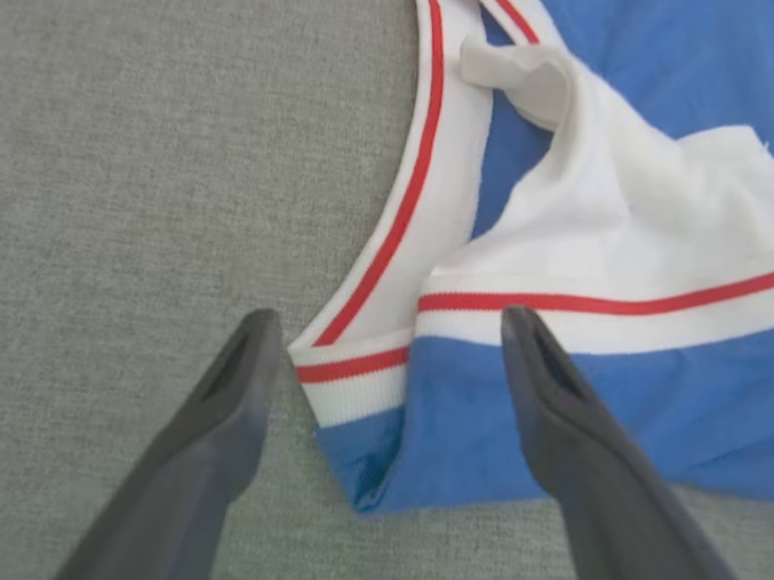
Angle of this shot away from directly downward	23°
